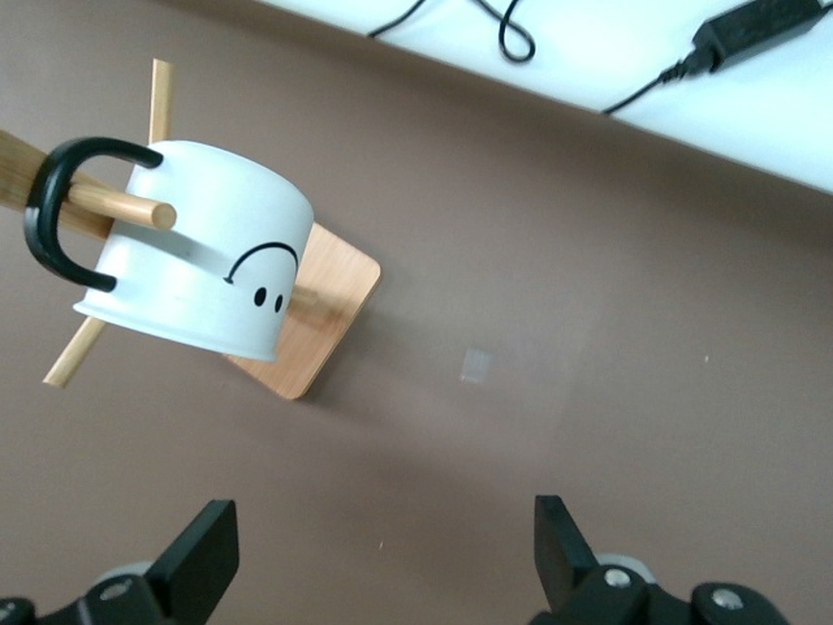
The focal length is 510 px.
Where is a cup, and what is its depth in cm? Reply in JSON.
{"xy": [206, 283], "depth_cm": 21.6}
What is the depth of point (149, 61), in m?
0.548
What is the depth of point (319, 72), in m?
0.531
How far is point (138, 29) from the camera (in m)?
0.554
